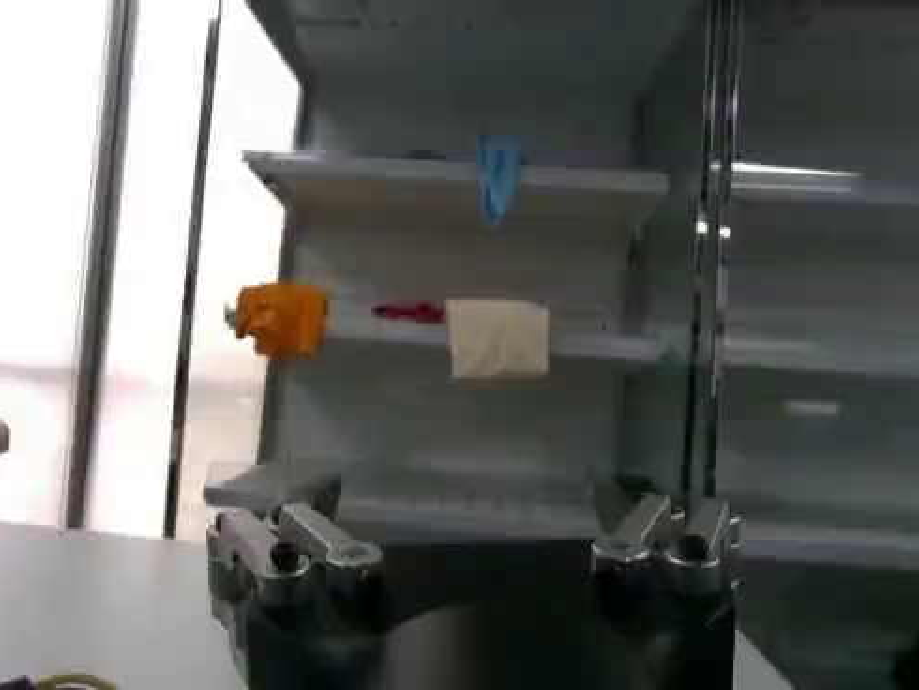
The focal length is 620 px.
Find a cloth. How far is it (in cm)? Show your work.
Location: (497, 329)
Endpoints: (451, 339), (548, 339)
Size in pixels = 548 - 451 = 97 px
Actual size ≈ 19.1 cm
Depth = focal length · actual size / size in pixels = 620 · 19.1 / 97 = 122.1 cm
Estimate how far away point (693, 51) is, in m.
1.184
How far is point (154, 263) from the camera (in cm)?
192.0
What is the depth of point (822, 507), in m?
1.474
